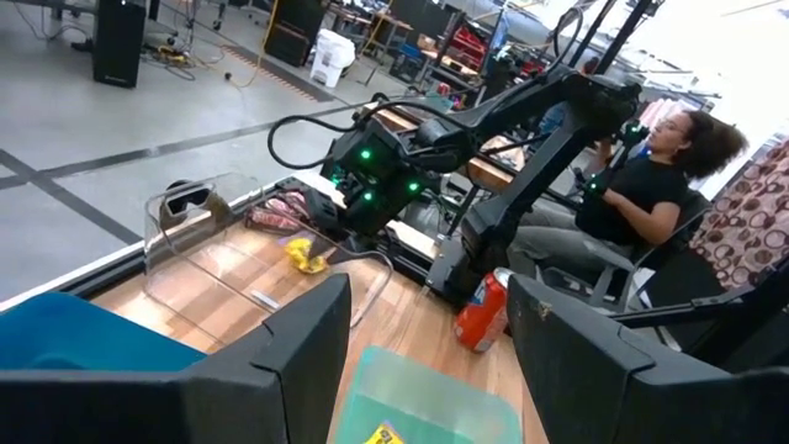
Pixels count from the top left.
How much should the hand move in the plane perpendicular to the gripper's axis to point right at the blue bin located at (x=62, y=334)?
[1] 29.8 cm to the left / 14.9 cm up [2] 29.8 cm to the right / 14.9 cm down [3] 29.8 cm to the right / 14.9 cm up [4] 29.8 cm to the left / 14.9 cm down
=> [4]
